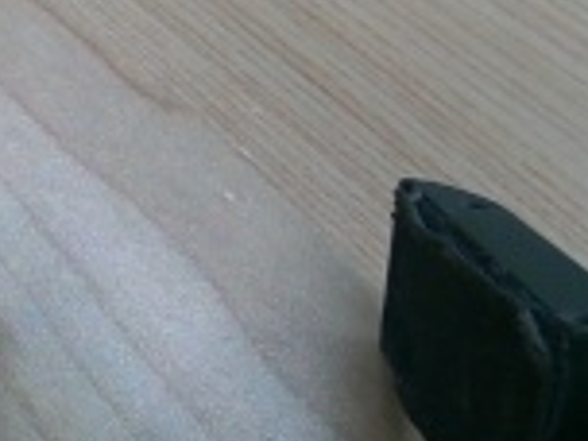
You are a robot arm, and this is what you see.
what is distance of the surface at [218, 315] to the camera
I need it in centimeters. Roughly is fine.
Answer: about 11cm
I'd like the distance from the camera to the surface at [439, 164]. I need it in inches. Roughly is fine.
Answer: about 5in
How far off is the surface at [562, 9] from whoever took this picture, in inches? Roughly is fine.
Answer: about 6in
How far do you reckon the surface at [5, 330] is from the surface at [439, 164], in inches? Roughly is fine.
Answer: about 3in
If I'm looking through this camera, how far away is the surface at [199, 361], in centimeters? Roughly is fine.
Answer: about 11cm
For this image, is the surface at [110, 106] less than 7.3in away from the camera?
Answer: yep
